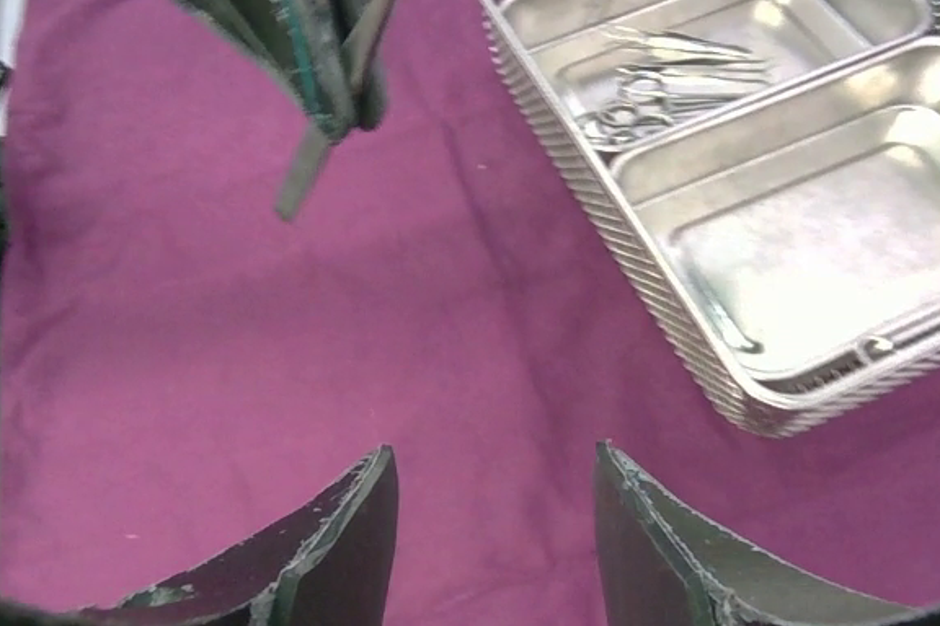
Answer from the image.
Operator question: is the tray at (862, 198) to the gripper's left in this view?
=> Nope
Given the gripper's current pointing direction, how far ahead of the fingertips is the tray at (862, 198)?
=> Roughly 0.27 m
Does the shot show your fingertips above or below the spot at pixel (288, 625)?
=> Above
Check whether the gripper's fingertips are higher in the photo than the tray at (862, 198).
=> Nope
